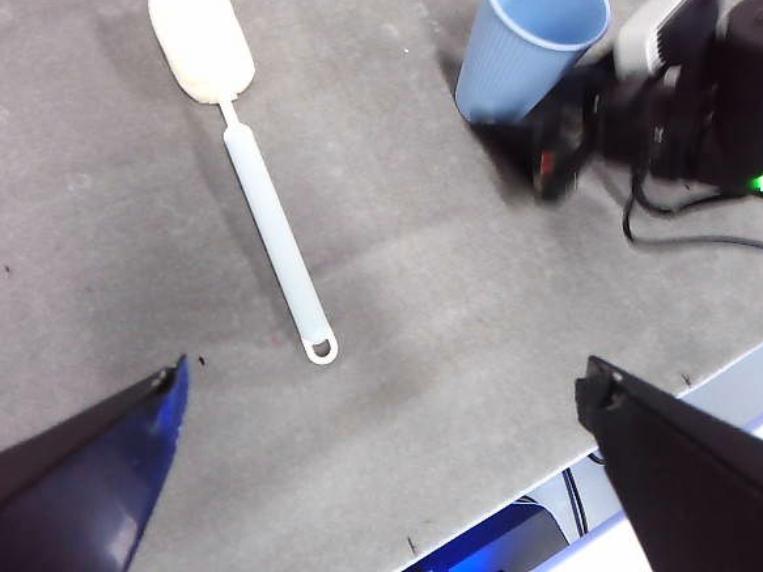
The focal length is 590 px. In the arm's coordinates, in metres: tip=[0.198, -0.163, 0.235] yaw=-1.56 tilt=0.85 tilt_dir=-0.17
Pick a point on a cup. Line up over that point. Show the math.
Cup: at (528, 41)
Going straight down, the gripper lands at: (308, 493)
Gap right in the image ≈ 0.113 m
Gap up in the image ≈ 0.249 m
Image right, in the arm's axes = (cos(yaw), sin(yaw)) = (cos(-1.56), sin(-1.56)) = (0.011, -1.000)
Image up, in the arm's axes = (-sin(yaw), cos(yaw)) = (1.000, 0.011)
Move = gap right × image right + gap up × image up = 0.113 × (0.011, -1.000) + 0.249 × (1.000, 0.011) = (0.250, -0.110) m
Target = tip + move = (0.198, -0.163) + (0.250, -0.110) = (0.448, -0.273) m
Length of the move = √(0.250² + (-0.110)²) = 0.273 m
Already lined up (within 0.02 m)? 0.273 ≥ 0.02, so no
